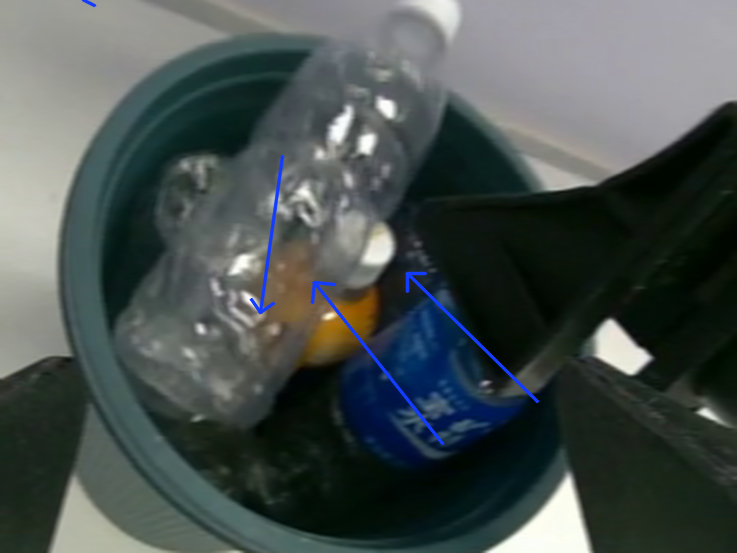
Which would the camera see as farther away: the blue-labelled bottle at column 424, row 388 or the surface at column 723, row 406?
The blue-labelled bottle at column 424, row 388
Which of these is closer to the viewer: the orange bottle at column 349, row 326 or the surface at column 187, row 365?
The surface at column 187, row 365
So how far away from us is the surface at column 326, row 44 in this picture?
Around 328 mm
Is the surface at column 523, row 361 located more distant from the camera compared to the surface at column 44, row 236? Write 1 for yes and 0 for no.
0
